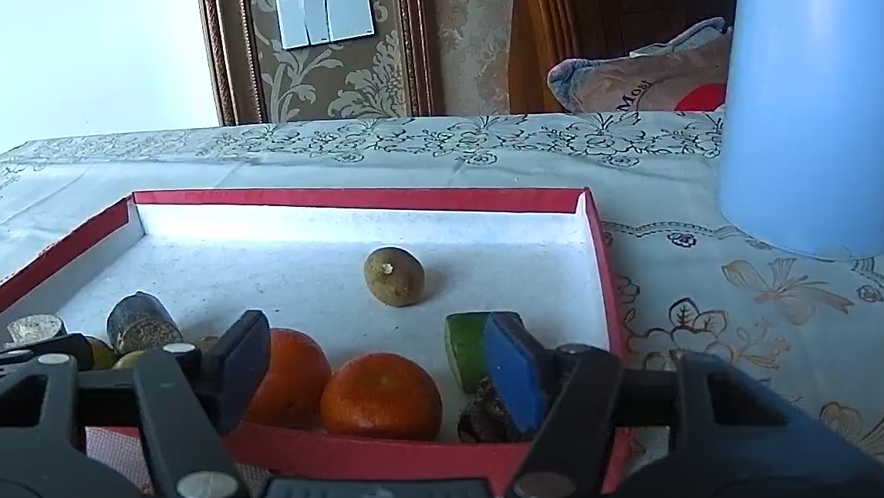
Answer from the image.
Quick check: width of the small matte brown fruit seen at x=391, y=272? 0.031 metres
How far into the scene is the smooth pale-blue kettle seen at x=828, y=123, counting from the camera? 0.255 metres
